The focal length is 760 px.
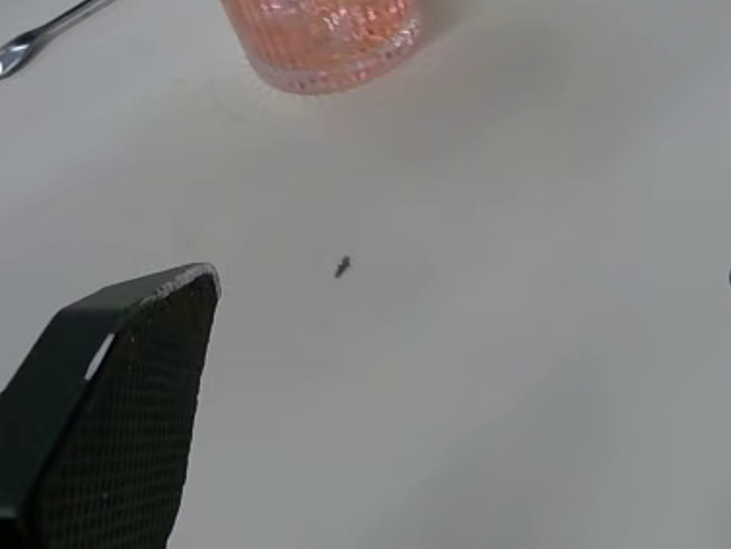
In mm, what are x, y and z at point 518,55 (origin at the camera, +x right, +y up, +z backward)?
(53, 76, -260)

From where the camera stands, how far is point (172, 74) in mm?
295

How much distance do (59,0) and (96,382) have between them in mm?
323

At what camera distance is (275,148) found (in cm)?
26.1

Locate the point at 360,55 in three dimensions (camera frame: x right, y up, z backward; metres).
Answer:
(-0.001, 0.076, -0.261)

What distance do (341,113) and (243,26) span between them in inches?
1.76

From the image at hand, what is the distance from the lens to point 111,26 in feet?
1.050

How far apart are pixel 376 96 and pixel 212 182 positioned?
6.3cm

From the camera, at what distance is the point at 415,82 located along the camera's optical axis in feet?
0.867

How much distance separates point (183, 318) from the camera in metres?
0.091

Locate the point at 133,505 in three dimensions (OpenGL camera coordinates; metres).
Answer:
(-0.022, -0.022, -0.076)

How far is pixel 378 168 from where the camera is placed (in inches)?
9.67

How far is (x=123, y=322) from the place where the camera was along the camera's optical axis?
0.074 meters

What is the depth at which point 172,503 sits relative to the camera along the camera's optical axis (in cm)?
8.7

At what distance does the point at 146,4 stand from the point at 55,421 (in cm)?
29.7

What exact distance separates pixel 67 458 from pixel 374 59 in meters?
0.221

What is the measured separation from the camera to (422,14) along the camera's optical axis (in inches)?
11.11
